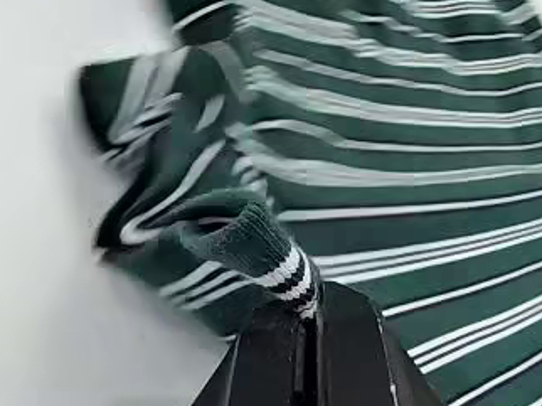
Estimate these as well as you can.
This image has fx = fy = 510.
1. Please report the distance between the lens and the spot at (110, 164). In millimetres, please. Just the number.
150
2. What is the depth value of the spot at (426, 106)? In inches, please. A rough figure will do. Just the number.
10
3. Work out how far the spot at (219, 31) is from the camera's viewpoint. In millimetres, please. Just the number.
206
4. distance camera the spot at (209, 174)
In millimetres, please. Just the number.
142
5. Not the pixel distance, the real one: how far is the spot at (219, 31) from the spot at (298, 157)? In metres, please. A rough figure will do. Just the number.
0.06
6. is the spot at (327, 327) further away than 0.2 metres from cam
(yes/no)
No
